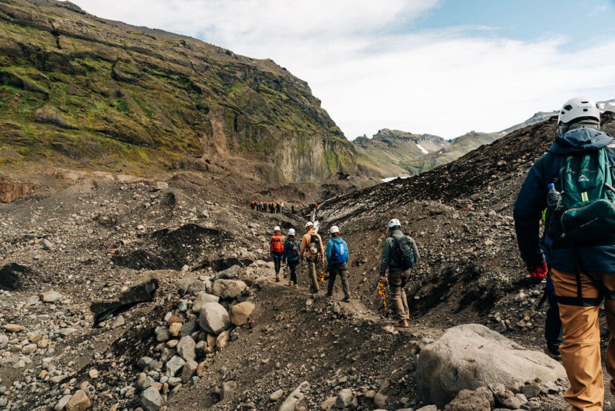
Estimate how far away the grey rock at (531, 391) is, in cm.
392.4
